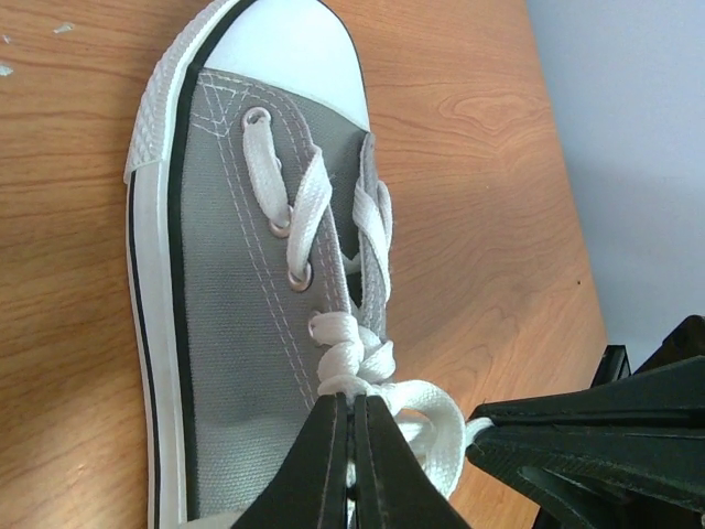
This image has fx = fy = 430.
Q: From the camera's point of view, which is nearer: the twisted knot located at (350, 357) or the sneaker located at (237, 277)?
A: The twisted knot.
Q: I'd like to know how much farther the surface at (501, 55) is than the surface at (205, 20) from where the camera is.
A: 30.3 centimetres.
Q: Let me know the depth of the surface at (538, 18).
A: 59.8 centimetres.
